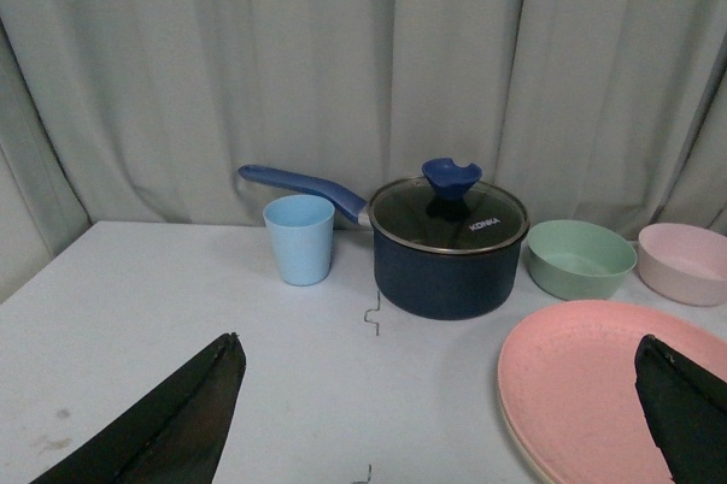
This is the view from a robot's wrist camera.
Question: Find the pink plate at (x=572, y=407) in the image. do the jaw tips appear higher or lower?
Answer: higher

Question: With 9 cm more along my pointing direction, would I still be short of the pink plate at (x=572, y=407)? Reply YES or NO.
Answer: YES

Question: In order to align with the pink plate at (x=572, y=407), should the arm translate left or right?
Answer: right

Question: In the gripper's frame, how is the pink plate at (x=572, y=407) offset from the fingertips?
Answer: right 14.5 cm, then down 24.9 cm, then forward 19.3 cm

